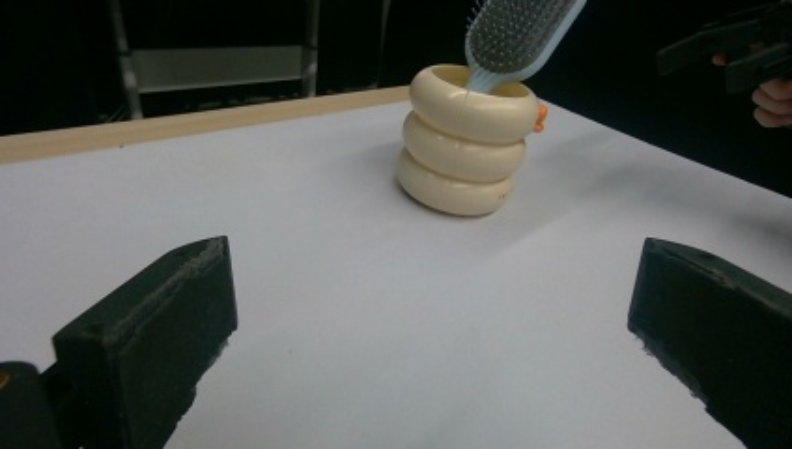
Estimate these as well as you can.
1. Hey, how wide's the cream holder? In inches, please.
Around 4 in, I'd say.
